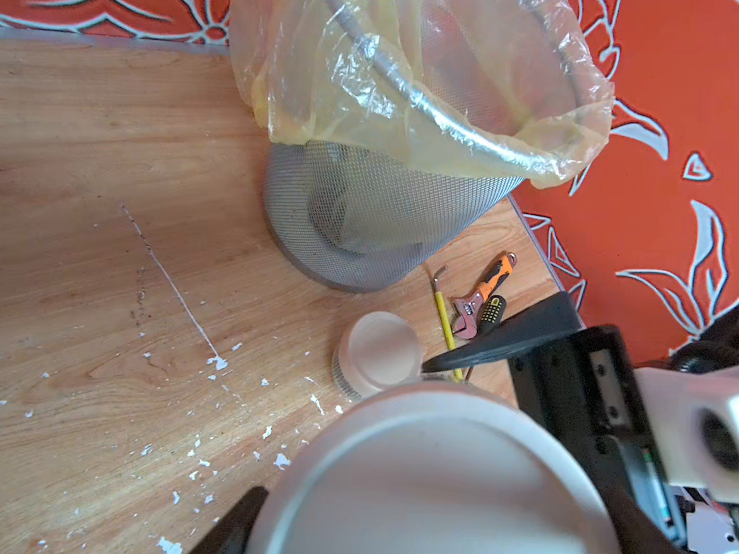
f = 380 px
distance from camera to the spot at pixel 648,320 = 62.0 cm
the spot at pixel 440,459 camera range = 7.8 cm
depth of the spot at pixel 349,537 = 7.8 cm
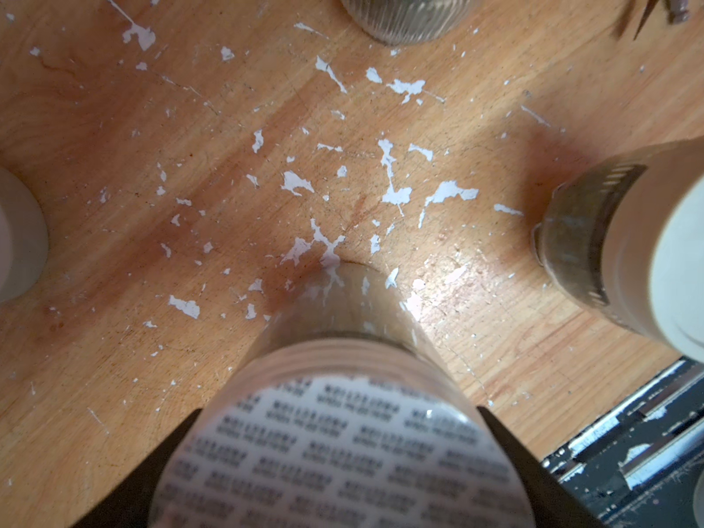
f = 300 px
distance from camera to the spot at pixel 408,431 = 5.8 cm
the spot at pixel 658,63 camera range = 17.4 cm
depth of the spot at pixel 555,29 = 16.6 cm
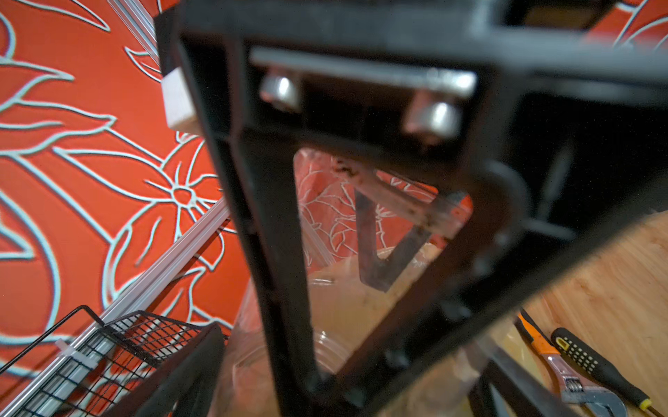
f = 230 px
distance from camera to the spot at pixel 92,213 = 31.3 cm
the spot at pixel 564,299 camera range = 38.3 cm
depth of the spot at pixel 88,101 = 35.1 cm
